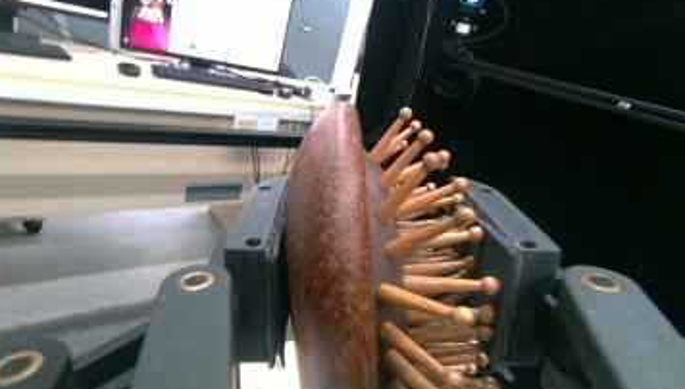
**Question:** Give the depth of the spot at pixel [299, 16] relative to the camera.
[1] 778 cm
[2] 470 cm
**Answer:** [2] 470 cm

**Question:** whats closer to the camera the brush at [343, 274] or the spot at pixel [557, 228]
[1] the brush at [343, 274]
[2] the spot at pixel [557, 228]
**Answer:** [1] the brush at [343, 274]

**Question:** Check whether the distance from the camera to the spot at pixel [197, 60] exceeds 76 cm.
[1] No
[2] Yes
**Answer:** [2] Yes

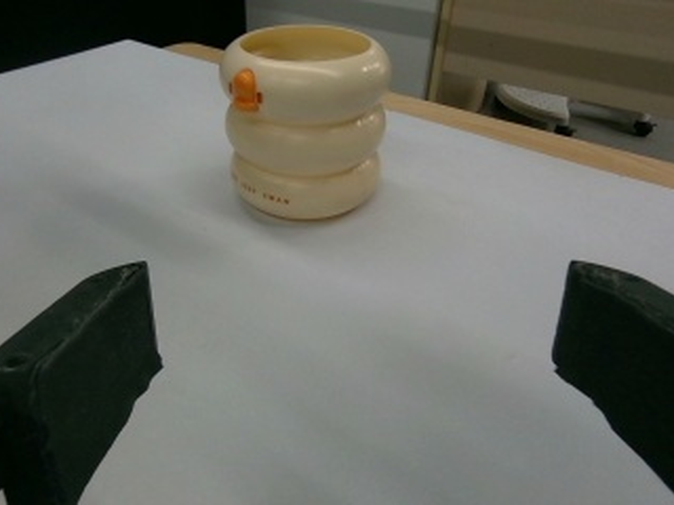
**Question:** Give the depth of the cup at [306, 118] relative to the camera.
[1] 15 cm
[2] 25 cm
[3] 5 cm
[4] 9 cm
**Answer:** [2] 25 cm

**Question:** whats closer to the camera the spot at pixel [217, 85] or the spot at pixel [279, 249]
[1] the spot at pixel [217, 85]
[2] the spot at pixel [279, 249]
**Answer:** [2] the spot at pixel [279, 249]

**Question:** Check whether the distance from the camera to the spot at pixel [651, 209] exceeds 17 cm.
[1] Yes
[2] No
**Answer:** [1] Yes

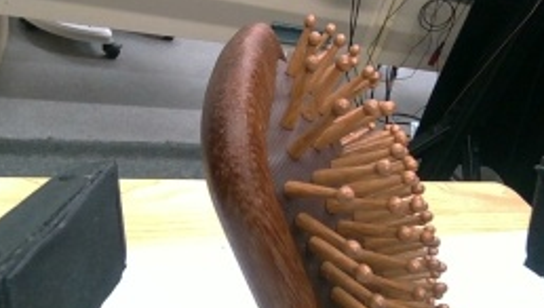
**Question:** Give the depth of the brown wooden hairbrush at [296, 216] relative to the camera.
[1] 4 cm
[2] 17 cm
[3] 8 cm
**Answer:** [3] 8 cm

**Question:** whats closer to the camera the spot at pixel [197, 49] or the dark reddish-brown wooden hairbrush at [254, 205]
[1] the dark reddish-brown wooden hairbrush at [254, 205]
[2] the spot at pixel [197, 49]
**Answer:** [1] the dark reddish-brown wooden hairbrush at [254, 205]

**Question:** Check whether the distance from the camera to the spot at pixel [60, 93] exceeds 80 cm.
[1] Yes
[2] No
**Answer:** [1] Yes

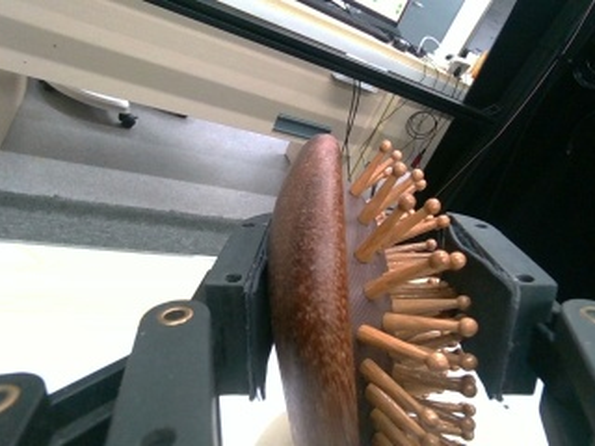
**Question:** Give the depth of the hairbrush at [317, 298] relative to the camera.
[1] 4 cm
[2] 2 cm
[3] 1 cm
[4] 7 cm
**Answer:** [4] 7 cm

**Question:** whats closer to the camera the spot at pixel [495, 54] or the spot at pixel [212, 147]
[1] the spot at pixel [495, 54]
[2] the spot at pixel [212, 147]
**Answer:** [1] the spot at pixel [495, 54]

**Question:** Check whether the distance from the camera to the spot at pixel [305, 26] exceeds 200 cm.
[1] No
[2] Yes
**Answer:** [1] No

